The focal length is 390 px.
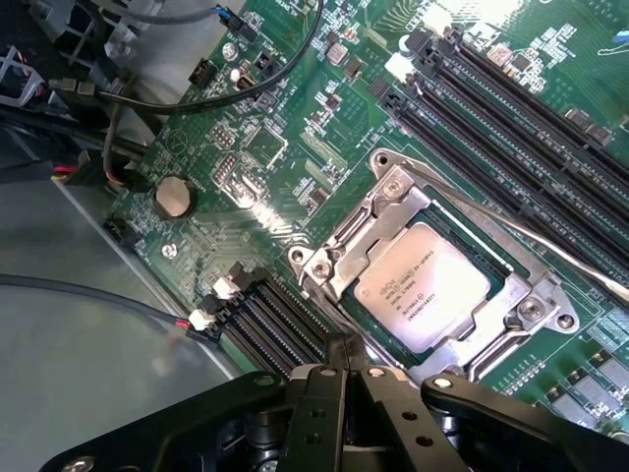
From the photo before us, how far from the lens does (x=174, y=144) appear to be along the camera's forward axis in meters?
0.193

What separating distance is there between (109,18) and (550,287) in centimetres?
24.4

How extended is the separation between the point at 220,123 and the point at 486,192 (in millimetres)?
122

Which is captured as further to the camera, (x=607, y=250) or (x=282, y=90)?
(x=282, y=90)

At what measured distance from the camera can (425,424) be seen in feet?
0.267

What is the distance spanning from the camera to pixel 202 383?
183 mm

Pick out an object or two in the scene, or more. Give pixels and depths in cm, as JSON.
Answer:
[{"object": "cpu", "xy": [423, 284], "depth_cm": 15.2}, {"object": "green motherboard", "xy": [246, 109], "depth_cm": 17.9}, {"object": "coin battery", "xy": [174, 197], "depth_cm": 18.9}, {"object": "thin metal lever", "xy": [549, 245], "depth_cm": 13.8}]

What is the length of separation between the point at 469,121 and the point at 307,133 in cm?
6.7

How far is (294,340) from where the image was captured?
177 mm

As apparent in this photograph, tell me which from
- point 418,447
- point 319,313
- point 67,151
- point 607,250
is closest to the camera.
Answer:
point 418,447

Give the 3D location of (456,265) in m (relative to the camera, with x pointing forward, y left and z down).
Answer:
(0.149, -0.055, 0.010)

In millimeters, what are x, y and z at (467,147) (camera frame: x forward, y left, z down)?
(150, -60, -36)

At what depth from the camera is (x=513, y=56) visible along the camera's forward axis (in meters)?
0.144

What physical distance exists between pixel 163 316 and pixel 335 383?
109mm

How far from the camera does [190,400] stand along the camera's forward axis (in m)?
0.093

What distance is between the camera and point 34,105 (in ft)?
0.678

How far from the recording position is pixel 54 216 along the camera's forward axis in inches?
7.34

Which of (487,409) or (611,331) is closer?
(487,409)
